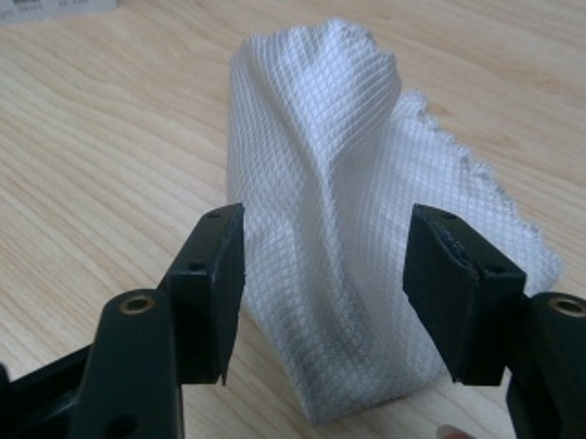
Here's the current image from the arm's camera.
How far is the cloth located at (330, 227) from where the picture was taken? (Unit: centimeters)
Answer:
11.9cm.
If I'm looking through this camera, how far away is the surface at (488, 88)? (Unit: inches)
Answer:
8.9in.
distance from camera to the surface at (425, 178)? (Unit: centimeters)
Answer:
17.3cm.
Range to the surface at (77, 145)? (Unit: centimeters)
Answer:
18.6cm.
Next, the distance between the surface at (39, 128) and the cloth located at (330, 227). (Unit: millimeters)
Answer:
160mm.
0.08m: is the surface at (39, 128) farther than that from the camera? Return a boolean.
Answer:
True
